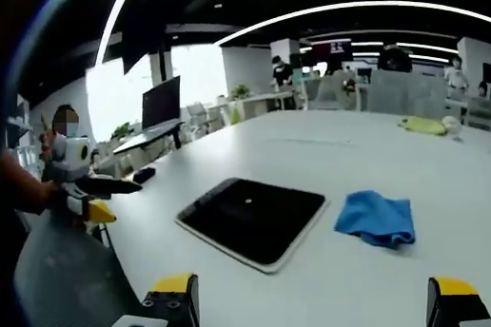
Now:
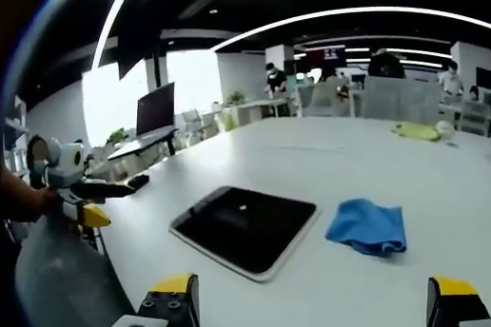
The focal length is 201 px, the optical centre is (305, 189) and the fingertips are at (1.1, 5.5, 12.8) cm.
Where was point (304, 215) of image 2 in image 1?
[314, 206]
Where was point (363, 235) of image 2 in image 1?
[372, 226]
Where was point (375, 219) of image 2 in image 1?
[383, 210]
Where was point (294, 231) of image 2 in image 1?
[303, 222]
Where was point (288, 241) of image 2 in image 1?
[297, 232]
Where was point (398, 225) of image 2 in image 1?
[407, 217]
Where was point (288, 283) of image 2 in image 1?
[296, 275]
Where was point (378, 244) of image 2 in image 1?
[387, 235]
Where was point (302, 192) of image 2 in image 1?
[310, 183]
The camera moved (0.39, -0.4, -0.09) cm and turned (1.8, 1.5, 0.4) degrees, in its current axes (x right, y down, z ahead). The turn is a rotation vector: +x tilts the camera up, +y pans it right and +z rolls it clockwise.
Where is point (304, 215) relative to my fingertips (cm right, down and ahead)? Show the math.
Match in image 1: (314, 206)
Lens distortion: small
Corrected for the turn = (314, 206) rotated by (-1.8, -1.5, -0.4) degrees = (309, 212)
Shift in x = 309 - 304 = 5 px, too small to triangulate
Depth ≈ 30.3 cm
Right of the camera ≈ 0.0 cm
Down from the camera ≈ 4.0 cm
From the fingertips = (right, down, depth) - fingertips = (0.0, 4.0, 30.3) - (1.1, 5.5, 12.8) = (-1.1, -1.5, 17.5) cm
Between the fingers? no
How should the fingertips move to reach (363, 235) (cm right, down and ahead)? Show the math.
Match in image 1: (372, 226)
Lens distortion: small
Corrected for the turn = (372, 226) rotated by (-1.8, -1.5, -0.4) degrees = (367, 232)
Shift in x = 367 - 363 = 4 px, too small to triangulate
Depth ≈ 23.8 cm
Right of the camera ≈ 7.3 cm
Down from the camera ≈ 5.8 cm
From the fingertips = (right, down, depth) - fingertips = (7.3, 5.8, 23.8) - (1.1, 5.5, 12.8) = (6.2, 0.3, 11.0) cm
Between the fingers? no
